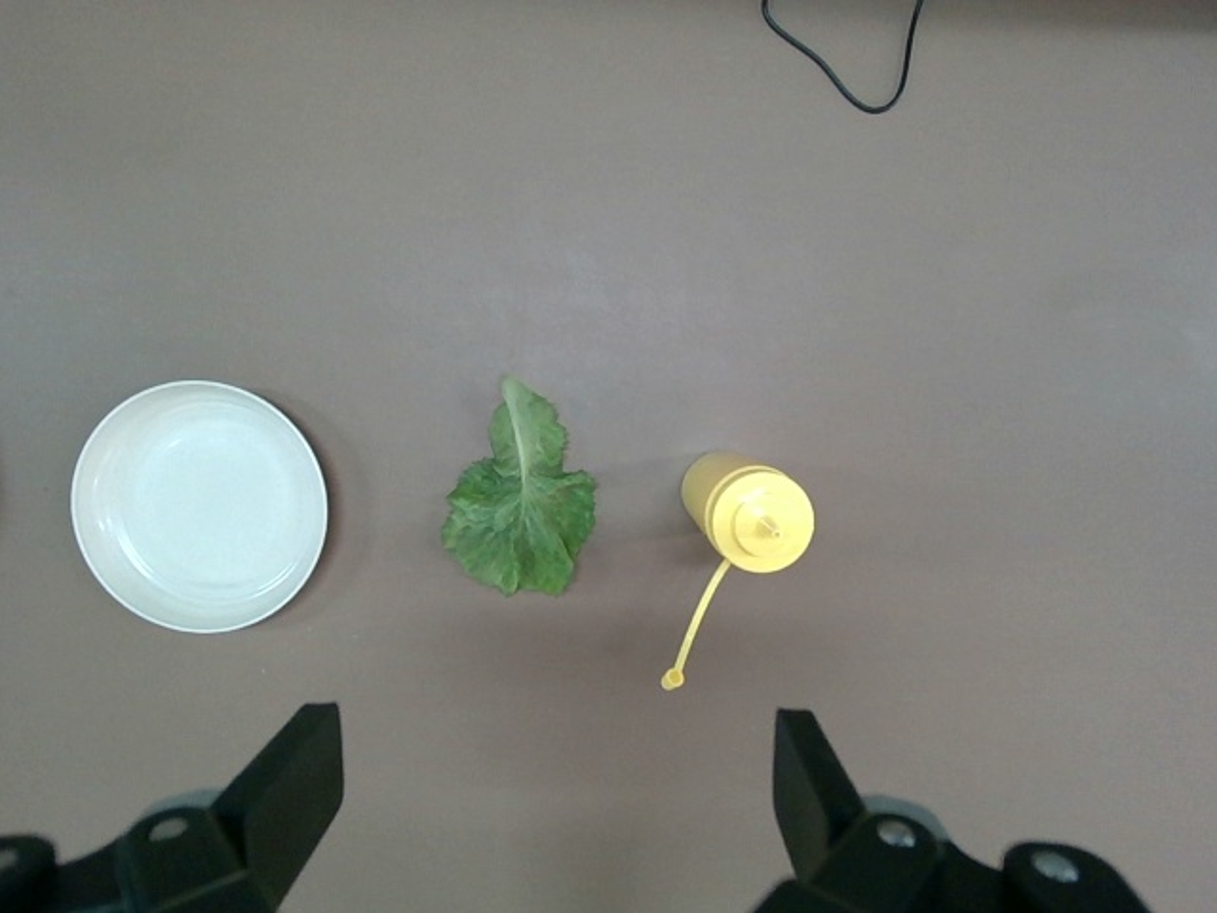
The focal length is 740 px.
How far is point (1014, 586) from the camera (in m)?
0.613
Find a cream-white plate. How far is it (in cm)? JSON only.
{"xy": [200, 512], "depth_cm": 58.9}
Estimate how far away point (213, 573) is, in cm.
59.2
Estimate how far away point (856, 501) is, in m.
0.605
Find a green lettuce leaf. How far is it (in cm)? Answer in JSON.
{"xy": [521, 518], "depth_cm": 58.4}
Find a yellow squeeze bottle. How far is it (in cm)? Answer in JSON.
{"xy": [750, 508], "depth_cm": 42.2}
